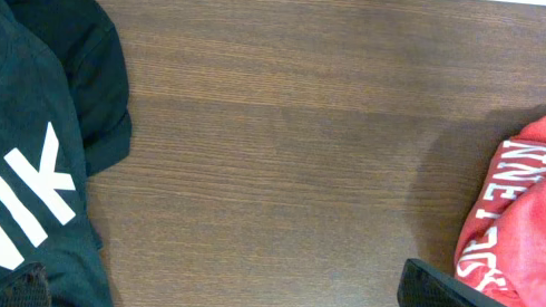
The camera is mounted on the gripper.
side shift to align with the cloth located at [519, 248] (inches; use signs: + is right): +10.3
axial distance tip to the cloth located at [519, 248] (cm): 17.9
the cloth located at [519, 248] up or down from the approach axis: down
